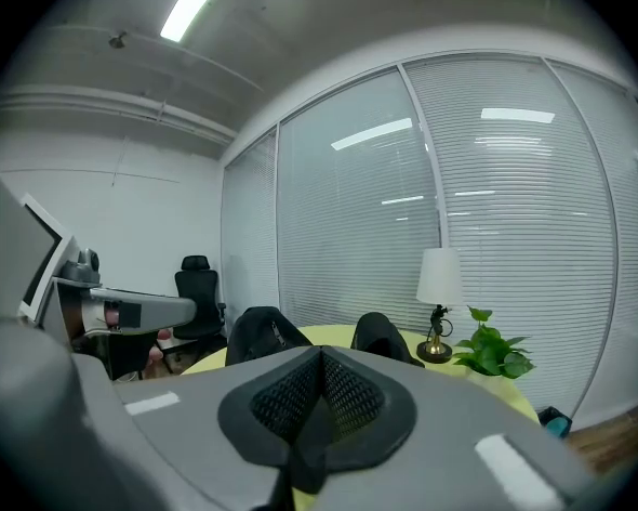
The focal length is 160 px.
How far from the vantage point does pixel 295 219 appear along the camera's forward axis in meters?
1.174

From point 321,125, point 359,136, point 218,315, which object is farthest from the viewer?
point 218,315

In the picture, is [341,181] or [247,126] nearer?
[341,181]

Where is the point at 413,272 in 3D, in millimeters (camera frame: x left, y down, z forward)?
(-466, 81, 732)

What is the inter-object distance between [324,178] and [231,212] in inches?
51.09

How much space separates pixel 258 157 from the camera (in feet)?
4.912

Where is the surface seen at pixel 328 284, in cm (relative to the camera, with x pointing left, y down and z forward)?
(-5.8, 18.1, 101.4)

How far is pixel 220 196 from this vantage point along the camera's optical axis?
6.580ft

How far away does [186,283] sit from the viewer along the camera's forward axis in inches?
64.79

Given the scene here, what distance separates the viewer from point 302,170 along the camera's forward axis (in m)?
1.154

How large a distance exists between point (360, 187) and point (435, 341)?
842mm

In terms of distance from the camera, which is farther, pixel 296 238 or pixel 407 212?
pixel 296 238

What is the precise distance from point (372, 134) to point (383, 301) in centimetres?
98.7

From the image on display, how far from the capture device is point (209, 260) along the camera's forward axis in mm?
1912

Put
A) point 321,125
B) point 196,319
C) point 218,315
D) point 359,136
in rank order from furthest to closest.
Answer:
1. point 218,315
2. point 196,319
3. point 321,125
4. point 359,136

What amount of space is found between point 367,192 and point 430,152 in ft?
1.339

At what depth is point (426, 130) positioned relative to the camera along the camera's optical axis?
661 millimetres

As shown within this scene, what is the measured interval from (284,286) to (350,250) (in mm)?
602

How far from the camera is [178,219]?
64.99 inches

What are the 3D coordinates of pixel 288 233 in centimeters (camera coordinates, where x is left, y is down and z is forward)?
(23.3, -16.8, 121.5)

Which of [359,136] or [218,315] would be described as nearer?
[359,136]

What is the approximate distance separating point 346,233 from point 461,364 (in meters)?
0.804

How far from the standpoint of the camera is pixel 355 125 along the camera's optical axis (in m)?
0.908
